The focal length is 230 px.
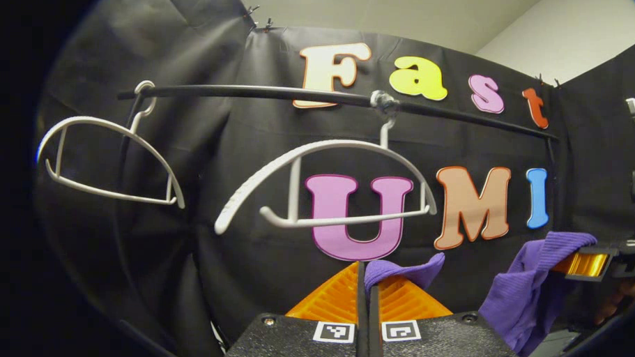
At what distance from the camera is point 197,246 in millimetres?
548

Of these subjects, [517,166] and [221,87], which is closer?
[221,87]

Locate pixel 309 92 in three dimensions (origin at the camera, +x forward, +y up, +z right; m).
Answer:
(0.254, 0.118, -0.014)

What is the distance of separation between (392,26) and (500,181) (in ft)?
5.628

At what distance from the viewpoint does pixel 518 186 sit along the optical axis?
1.781 ft

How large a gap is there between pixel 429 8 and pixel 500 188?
5.451ft

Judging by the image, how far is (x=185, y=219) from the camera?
0.528 meters

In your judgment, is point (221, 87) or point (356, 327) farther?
point (221, 87)

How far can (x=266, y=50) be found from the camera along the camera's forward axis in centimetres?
73.8

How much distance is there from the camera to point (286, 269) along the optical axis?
0.562 meters

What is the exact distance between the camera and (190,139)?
1.713ft

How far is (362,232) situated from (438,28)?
1.946 m

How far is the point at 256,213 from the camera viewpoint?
588 millimetres

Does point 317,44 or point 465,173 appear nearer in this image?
point 465,173

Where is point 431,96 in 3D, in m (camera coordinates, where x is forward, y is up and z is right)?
(0.640, 0.319, 0.380)

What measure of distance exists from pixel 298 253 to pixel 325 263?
0.249 ft

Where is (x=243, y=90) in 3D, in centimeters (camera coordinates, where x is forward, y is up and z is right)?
(24.6, 11.8, -9.7)

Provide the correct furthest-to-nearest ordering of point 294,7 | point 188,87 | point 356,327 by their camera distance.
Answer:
point 294,7 > point 188,87 > point 356,327

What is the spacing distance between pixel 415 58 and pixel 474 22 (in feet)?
4.320

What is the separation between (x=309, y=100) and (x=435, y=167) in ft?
1.564

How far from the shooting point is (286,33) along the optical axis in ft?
2.515

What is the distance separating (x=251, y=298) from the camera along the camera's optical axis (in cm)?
53.7

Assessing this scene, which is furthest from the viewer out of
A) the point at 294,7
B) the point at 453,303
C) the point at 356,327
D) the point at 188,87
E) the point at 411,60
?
the point at 294,7
